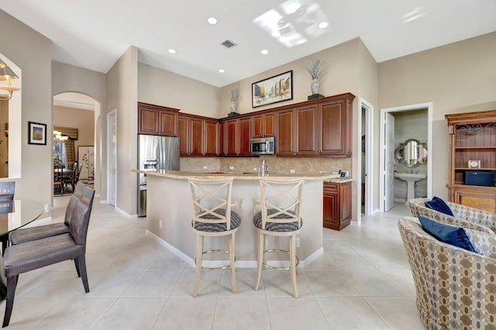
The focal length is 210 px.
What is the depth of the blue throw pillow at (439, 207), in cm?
211.7
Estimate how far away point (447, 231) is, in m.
1.416
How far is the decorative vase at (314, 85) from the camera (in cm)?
441.8
